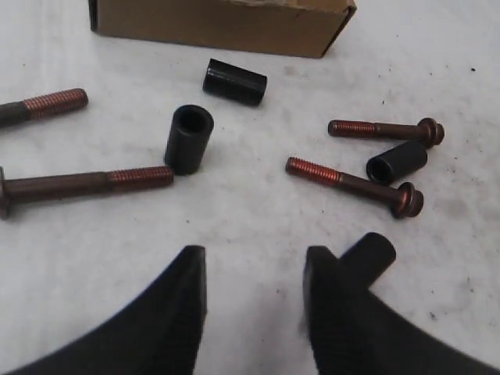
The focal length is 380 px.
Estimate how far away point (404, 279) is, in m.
0.192
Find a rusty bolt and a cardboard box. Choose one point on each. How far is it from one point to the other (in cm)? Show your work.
Rusty bolt: pixel (430, 132), depth ≈ 24.1 cm
Cardboard box: pixel (295, 27), depth ≈ 23.7 cm
Gap across the image ≈ 10.5 cm
Depth gap = 24.1 − 23.7 = 0.4 cm
Straight-line distance = √(gap across the image² + depth gap²) = √(10.5² + 0.4²) = 10.5 cm
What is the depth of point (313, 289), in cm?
10.6
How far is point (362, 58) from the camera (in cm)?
28.3
